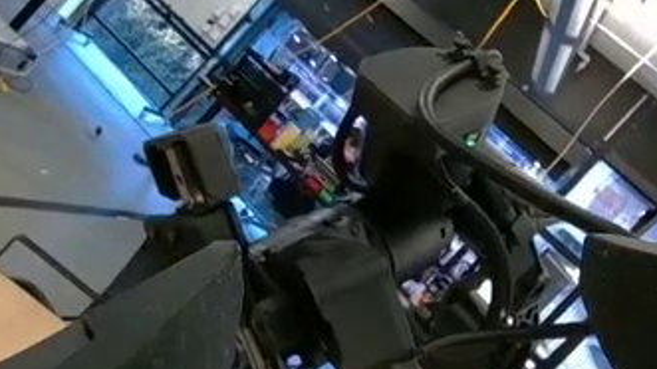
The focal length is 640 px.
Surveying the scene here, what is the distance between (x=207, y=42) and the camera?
4.022 meters

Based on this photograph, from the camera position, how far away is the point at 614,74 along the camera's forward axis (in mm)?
4048

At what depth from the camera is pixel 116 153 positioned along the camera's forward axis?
11.798 feet

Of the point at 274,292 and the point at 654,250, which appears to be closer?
the point at 654,250

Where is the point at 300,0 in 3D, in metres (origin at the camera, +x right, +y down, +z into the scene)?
(-0.178, -1.197, 4.143)

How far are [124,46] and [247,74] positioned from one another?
818 millimetres

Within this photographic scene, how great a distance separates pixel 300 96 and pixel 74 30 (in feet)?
4.895

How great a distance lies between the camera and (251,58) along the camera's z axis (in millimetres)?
3943

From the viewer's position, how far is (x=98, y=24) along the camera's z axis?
159.27 inches

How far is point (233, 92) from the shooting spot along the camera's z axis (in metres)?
3.890

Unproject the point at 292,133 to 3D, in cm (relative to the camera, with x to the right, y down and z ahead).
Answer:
(-21.0, -30.6, 384.8)

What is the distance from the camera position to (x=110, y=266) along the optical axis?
100.84 inches

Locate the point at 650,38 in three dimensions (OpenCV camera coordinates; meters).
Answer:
(1.880, -0.853, 3.637)

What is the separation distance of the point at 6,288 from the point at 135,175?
10.561ft

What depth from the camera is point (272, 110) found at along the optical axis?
12.674 ft

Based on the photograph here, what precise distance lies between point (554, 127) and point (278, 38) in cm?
185.2

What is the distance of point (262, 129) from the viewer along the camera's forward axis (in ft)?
12.641

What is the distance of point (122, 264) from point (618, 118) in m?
3.104

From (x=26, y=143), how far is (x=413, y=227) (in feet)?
9.480
